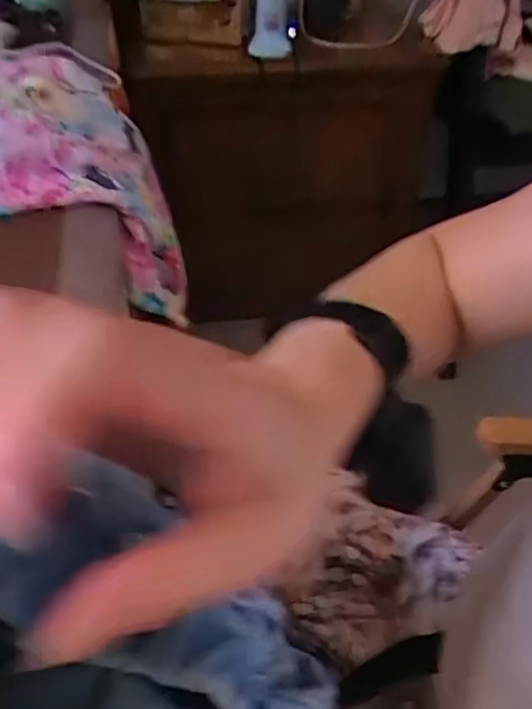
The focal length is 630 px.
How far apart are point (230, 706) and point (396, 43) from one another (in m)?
1.064

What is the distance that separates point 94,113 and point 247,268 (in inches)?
31.14

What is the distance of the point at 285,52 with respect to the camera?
98.8 centimetres

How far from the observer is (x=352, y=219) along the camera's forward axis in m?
1.409

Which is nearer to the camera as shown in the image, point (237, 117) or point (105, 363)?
point (105, 363)

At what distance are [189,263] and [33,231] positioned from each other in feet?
2.503

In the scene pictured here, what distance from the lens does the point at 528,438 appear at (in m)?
0.501

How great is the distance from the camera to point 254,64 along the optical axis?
970 mm

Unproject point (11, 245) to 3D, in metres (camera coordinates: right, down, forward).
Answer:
(-0.211, -0.089, 0.517)

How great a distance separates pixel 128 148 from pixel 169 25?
0.469m

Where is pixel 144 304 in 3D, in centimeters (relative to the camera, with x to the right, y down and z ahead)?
(-11.4, -4.5, 58.2)

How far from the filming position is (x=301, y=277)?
4.848ft

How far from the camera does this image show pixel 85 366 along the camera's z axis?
121 millimetres

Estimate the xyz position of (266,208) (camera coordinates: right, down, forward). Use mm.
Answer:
(-1, -288, 1286)

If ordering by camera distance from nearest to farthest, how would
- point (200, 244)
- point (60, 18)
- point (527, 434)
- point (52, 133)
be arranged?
point (527, 434) < point (52, 133) < point (60, 18) < point (200, 244)

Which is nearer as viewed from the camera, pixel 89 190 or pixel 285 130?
pixel 89 190

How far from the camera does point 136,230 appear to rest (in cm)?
56.9

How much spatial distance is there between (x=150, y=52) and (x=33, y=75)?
17.42 inches

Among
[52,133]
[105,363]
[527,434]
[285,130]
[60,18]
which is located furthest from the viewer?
[285,130]

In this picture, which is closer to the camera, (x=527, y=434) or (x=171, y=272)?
(x=527, y=434)

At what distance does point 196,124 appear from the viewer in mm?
1018

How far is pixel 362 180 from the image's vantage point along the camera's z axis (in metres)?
1.314

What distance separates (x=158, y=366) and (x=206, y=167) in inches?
41.47
